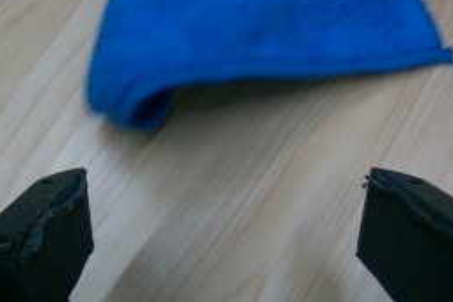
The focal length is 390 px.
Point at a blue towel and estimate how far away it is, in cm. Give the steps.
Position in the image: (185, 38)
Edges: (93, 59), (452, 59)
Size in the image = 452 − 93 = 359 px
True size ≈ 13.4 cm
Distance from the camera = focal length × true size / size in the image = 390 × 13.4 / 359 = 14.6 cm
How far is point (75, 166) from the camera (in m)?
0.13
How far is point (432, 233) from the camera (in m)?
0.07
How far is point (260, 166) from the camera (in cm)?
12.9
